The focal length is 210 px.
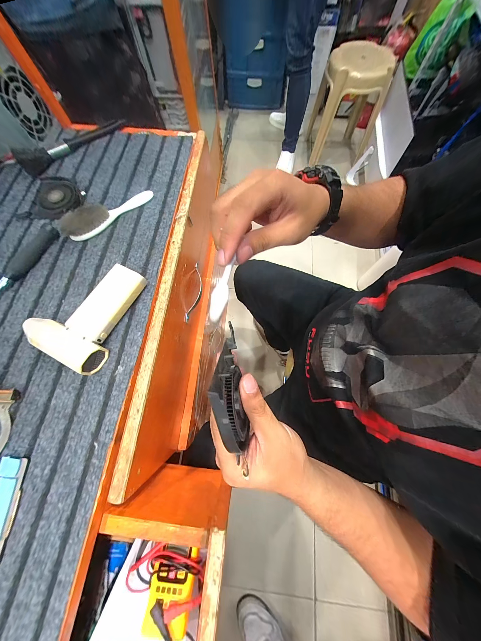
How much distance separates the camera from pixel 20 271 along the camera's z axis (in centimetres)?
30.3

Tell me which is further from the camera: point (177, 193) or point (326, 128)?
point (326, 128)

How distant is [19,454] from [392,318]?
0.453 meters

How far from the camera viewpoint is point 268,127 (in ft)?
5.282

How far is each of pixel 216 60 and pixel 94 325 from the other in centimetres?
225.2

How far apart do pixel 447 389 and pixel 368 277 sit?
1086mm

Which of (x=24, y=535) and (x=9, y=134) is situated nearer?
(x=24, y=535)

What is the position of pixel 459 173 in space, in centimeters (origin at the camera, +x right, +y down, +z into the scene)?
(24.1, -16.2, 22.8)

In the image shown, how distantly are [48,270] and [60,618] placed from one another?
1.305 feet

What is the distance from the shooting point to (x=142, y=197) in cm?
35.0

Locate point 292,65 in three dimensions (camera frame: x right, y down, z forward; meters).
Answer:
(0.249, -1.225, 0.993)

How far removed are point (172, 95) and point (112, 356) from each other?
0.935 metres

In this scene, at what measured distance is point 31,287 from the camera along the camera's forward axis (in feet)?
1.000

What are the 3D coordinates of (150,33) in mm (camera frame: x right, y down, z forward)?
(-254, -810, 584)

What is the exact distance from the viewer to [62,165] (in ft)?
1.249

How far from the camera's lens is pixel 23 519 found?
0.218 metres

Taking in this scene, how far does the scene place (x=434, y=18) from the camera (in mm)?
999

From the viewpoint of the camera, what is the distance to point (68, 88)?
0.505 metres

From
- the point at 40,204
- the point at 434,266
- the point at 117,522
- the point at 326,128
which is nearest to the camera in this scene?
the point at 434,266

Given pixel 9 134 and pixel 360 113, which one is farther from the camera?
pixel 360 113

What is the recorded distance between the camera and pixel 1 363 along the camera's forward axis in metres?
0.272

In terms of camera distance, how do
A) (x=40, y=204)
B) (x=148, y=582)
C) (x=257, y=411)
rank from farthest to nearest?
(x=40, y=204), (x=148, y=582), (x=257, y=411)

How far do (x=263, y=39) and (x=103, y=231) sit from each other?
5.941ft
